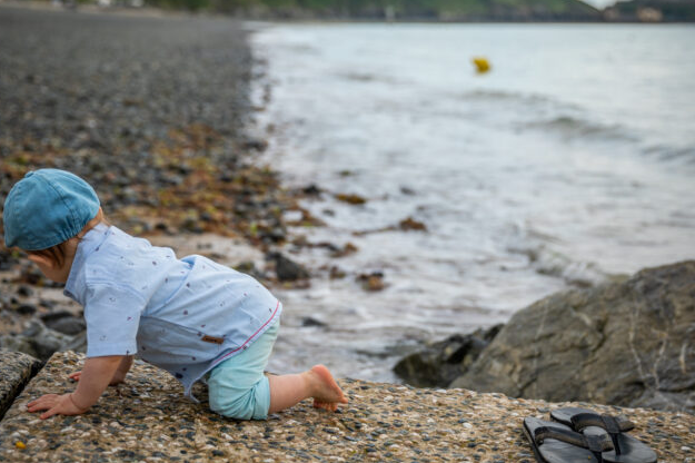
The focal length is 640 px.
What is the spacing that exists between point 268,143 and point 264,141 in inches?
8.6

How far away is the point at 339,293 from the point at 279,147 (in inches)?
278

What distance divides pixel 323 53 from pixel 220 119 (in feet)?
121

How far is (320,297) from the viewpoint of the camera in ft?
19.2

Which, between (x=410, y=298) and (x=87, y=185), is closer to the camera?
(x=87, y=185)

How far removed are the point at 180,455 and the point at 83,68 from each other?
711 inches

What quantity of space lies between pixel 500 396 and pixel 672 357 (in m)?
1.20

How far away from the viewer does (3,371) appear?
2941mm

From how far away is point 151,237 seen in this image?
6442mm

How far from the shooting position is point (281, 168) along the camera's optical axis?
34.9ft

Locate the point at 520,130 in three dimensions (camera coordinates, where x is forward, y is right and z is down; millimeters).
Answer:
(17957, 4865, -2826)

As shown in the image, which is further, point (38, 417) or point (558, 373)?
point (558, 373)

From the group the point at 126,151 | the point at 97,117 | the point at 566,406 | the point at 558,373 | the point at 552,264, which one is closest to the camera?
the point at 566,406

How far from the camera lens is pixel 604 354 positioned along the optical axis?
13.1 feet

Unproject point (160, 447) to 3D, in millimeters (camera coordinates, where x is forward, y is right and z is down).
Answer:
(2462, -711, 822)

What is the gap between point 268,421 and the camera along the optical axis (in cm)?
283

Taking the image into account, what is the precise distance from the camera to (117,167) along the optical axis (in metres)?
8.60

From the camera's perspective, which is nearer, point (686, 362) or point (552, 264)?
point (686, 362)

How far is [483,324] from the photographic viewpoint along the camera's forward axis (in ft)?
18.3

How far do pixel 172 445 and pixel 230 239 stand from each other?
4.43m

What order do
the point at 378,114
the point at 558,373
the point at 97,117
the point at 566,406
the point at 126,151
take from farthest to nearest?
the point at 378,114 → the point at 97,117 → the point at 126,151 → the point at 558,373 → the point at 566,406

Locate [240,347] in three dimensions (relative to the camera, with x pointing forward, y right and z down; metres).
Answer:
(2.74, -0.45, 0.49)

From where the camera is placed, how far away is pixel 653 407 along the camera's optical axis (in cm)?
362
